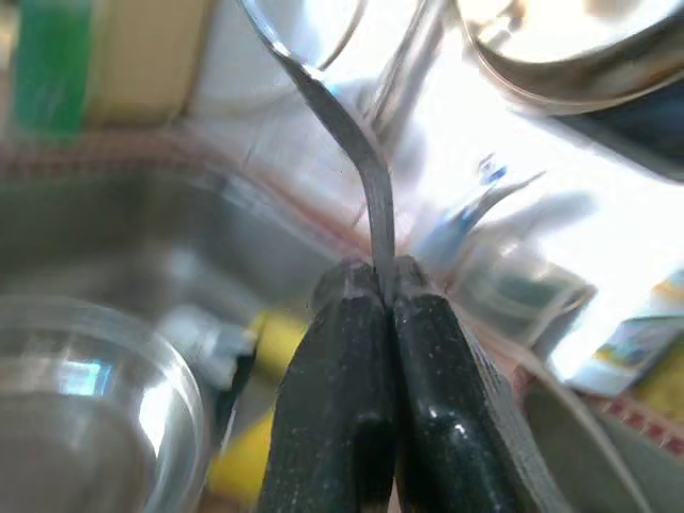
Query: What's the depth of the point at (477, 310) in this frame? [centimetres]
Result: 43.3 centimetres
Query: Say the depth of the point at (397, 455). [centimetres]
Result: 6.4 centimetres
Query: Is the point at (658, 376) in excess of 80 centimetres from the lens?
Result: no
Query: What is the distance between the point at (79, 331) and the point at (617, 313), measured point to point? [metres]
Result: 0.428 metres
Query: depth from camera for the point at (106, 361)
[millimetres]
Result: 221 millimetres
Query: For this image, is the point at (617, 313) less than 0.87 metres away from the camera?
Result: yes
